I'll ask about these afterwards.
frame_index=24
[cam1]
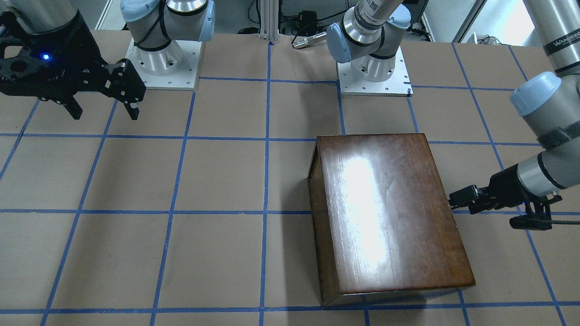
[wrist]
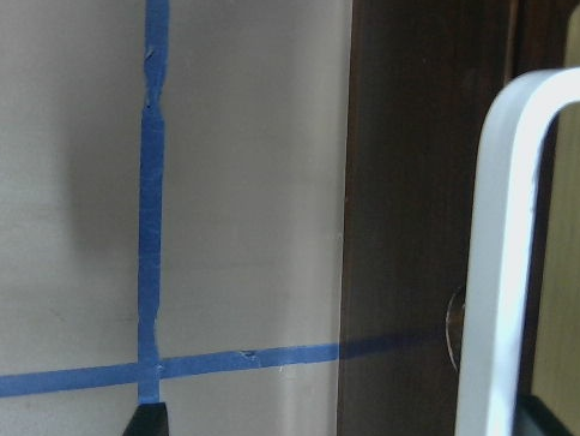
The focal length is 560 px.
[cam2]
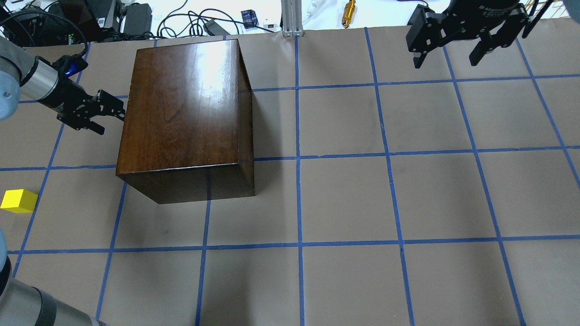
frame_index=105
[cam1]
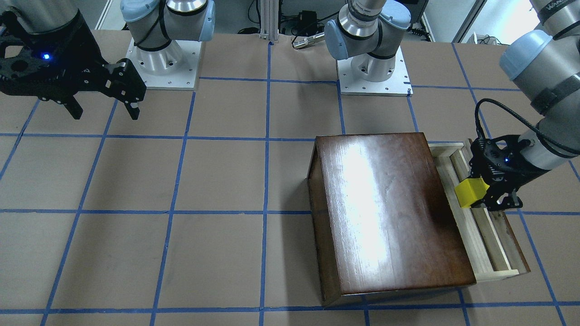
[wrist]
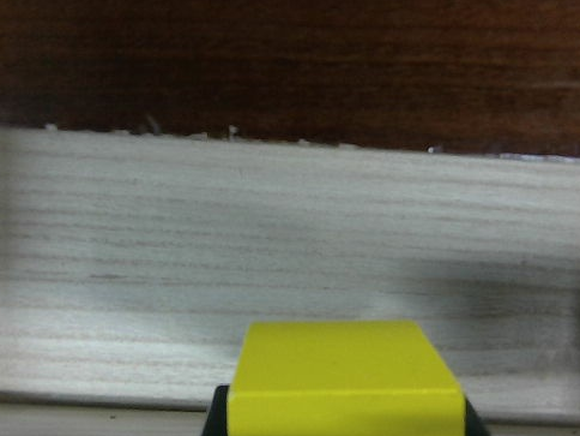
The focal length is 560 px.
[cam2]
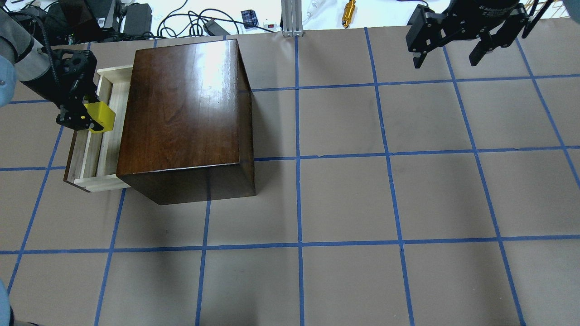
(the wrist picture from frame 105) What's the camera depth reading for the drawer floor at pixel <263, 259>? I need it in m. It's about 0.215 m away.
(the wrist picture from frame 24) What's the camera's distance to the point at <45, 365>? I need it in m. It's 0.257 m away.
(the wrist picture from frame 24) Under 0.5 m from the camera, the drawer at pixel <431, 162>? yes
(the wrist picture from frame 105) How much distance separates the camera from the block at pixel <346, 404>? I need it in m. I'd estimate 0.126 m.
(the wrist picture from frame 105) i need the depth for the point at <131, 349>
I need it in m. Roughly 0.221 m.
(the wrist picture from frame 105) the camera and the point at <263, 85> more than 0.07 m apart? yes
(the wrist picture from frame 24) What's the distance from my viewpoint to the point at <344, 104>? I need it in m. I'd say 0.278 m.
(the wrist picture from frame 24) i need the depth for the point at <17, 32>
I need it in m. Around 0.225 m.
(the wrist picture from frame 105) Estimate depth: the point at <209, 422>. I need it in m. Its depth is about 0.135 m.
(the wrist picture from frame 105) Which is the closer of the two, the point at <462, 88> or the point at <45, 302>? The point at <462, 88> is in front.
